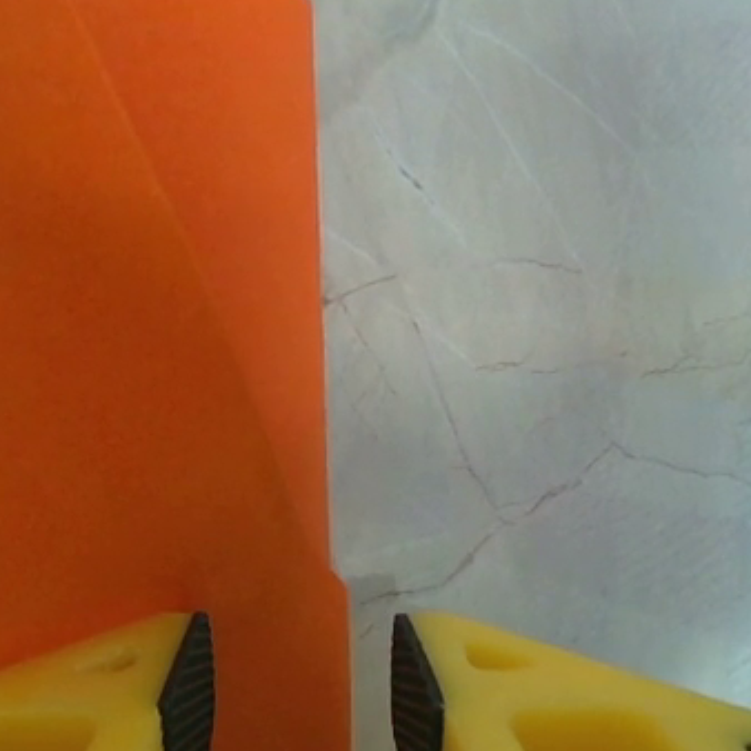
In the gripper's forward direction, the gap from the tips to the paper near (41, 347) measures 0.008 meters.
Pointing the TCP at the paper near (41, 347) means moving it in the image up.
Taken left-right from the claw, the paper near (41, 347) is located 0.026 meters left.
